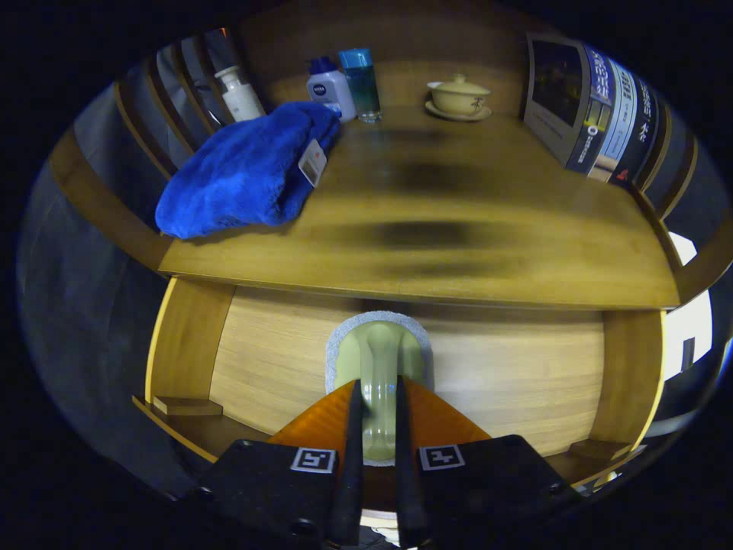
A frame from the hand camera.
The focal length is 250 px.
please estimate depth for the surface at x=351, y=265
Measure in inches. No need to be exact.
7in
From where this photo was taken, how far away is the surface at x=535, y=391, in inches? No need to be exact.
8in
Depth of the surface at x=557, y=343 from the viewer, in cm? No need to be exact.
21cm
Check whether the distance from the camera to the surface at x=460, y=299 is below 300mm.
yes
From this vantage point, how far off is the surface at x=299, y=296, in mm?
309mm
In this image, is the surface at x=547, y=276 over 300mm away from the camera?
no
